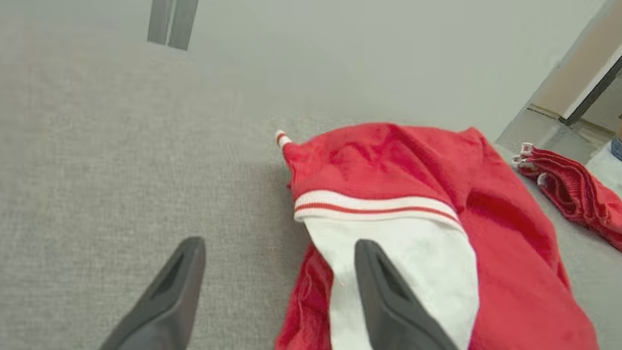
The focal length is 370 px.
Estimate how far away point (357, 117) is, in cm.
42.3
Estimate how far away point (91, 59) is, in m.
0.295
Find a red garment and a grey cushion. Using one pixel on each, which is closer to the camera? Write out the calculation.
Red garment: pixel (584, 199), depth ~ 42.6 cm
Grey cushion: pixel (14, 149), depth ~ 19.7 cm
Compare the depths: 19.7 < 42.6
Closer to the camera: grey cushion
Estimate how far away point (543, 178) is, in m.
0.482
